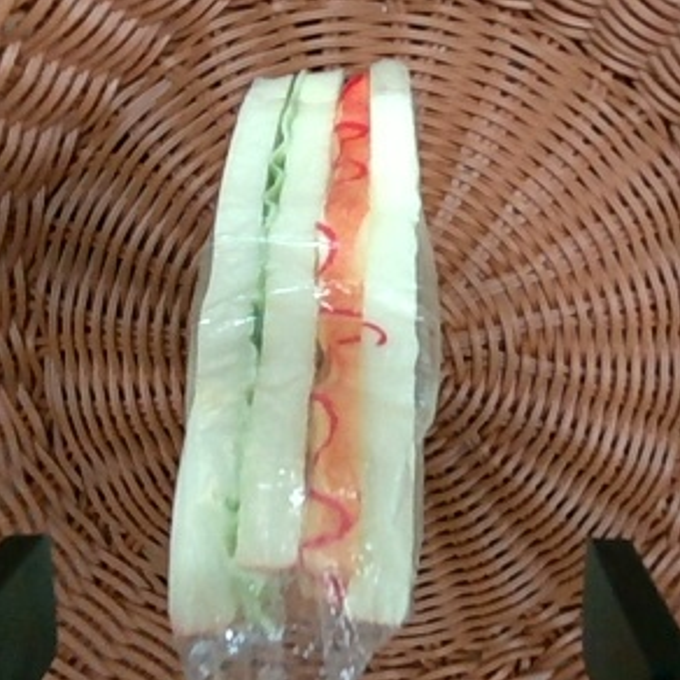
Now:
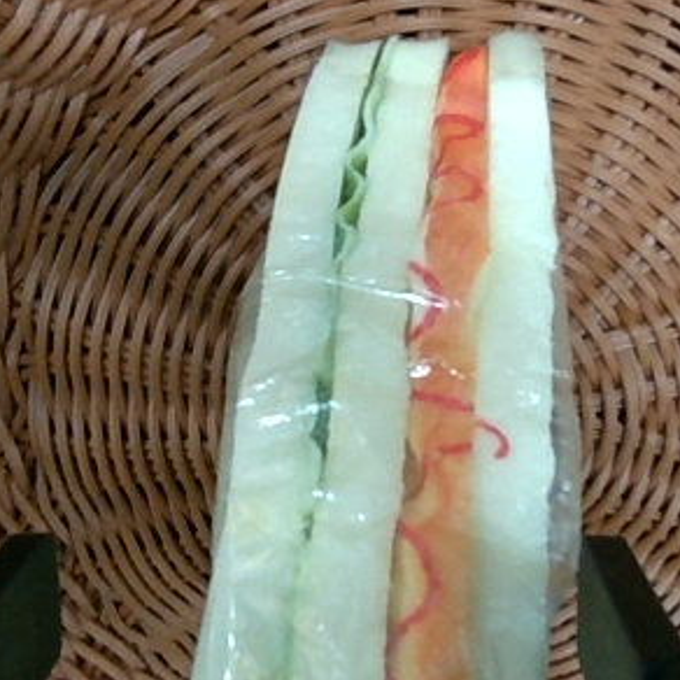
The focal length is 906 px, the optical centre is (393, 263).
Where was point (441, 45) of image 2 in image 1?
[338, 74]
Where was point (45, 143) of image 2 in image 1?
[48, 169]
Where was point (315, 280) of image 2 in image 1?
[250, 240]
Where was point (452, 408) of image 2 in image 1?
[347, 316]
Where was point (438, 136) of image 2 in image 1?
[337, 138]
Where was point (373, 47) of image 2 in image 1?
[288, 79]
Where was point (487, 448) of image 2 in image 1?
[371, 339]
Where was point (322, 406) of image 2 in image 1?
[257, 318]
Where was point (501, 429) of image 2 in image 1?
[381, 326]
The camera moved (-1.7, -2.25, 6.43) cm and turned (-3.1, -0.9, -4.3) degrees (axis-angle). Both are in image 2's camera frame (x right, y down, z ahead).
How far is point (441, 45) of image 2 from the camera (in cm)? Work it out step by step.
In image 1: (338, 74)
Lens distortion: small
With the camera's turn undone = (338, 74) rotated by (3.1, 0.9, 4.3) degrees = (368, 19)
Parallax in x = 368 - 441 = -73 px
Pixels from centre = 368 - 393 = -25 px
Depth = (focal length × move right - pixels from centre × move ahead) / parallax = (906 × (-1.7) - (-25) × 6.43) / (-73) = (-1540.2 - (-160.75)) / (-73) = -1379.45 / (-73) = 18.9 cm
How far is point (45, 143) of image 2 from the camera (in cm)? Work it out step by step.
In image 1: (48, 169)
Lens distortion: small
With the camera's turn undone = (48, 169) rotated by (3.1, 0.9, 4.3) degrees = (71, 95)
Parallax in y = 95 - 143 = -48 px
Pixels from centre = 95 - 263 = -168 px
Depth = (focal length × move down - pixels from centre × move ahead) / parallax = (906 × (-2.25) - (-168) × 6.43) / (-48) = (-2038.5 - (-1080.24)) / (-48) = -958.26 / (-48) = 20.0 cm
